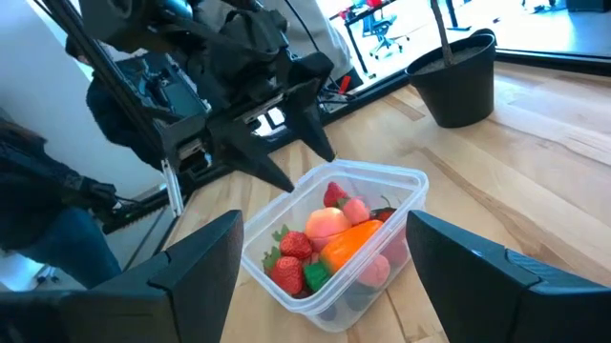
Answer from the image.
**Gripper needs to face the tupperware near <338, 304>. What's the shift across and up/down? Use inches.**
Right 0.6 inches, down 5.2 inches

**Determine the vertical component, in the gripper camera image, of the orange-red strawberry near <287, 272>'s offset from the gripper's pointing line. Use inches.**
Down 5.4 inches

**Is the orange-red strawberry near <287, 272> found on the right side of the jaws from the camera's view?**
No

**Estimate how much forward motion is left before the fingertips come level with the tupperware. Use inches.**
3.9 inches

**how far ahead along the gripper direction is the orange-red strawberry near <287, 272>
Use inches.**
5.8 inches

